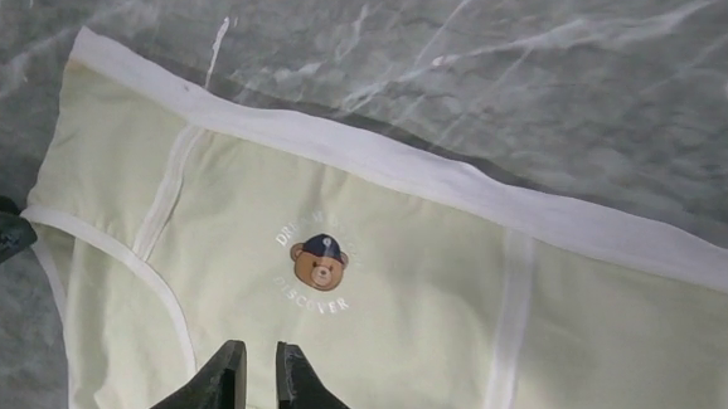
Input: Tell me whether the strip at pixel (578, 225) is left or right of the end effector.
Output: From what I can see, right.
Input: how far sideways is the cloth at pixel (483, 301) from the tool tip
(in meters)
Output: 0.072 meters to the right.
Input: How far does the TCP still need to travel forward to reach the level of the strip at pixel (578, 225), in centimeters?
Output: I'd say 3.9 centimeters.
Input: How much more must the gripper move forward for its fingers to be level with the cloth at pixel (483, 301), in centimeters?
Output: About 3.2 centimeters.
